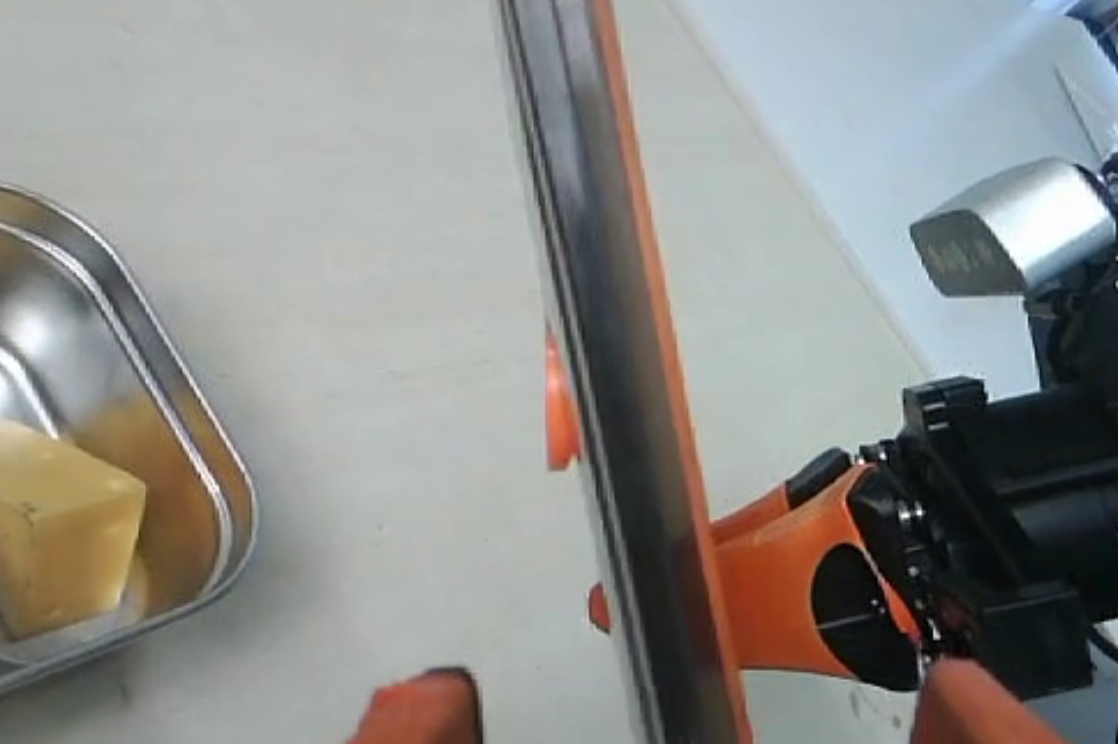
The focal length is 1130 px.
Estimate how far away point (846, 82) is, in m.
0.996
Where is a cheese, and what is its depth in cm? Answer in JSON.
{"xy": [47, 518], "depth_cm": 32.1}
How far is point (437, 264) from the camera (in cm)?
57.7
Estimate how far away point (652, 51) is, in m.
0.792
